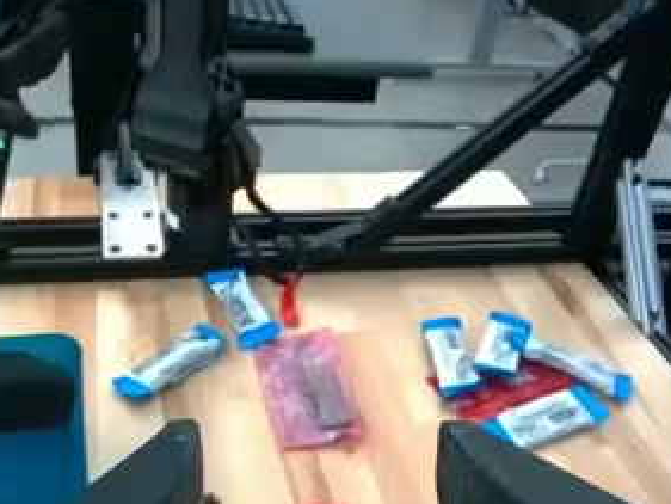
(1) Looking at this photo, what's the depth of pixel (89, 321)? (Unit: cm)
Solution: I'd say 58.4 cm.
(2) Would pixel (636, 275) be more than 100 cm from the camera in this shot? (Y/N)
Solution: N
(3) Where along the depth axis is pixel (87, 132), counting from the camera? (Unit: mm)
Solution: I'd estimate 859 mm.
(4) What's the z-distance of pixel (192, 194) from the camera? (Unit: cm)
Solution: I'd say 62.6 cm.
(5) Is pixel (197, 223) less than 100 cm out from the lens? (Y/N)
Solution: Y
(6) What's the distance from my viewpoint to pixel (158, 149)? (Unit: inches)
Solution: I'd estimate 23.1 in.
